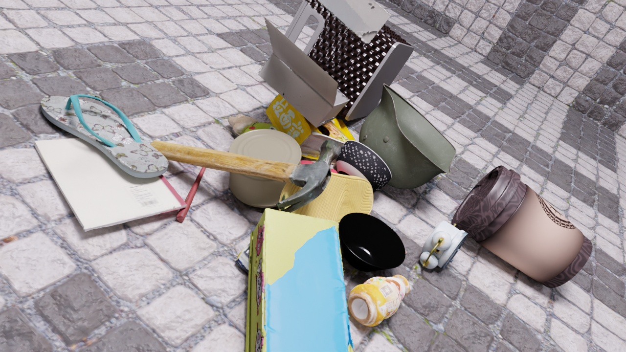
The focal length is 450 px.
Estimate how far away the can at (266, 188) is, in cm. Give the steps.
Endpoints: (265, 129), (265, 208)
True span ≈ 13.8 cm
Apparent span = 208 - 129 = 79 px
Distance = focal length × true span / apparent span = 450 × 13.8 / 79 = 78.6 cm
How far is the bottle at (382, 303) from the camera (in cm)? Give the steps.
Endpoints: (350, 292), (408, 292)
True span ≈ 8.9 cm
Apparent span = 408 - 350 = 58 px
Distance = focal length × true span / apparent span = 450 × 8.9 / 58 = 69.1 cm
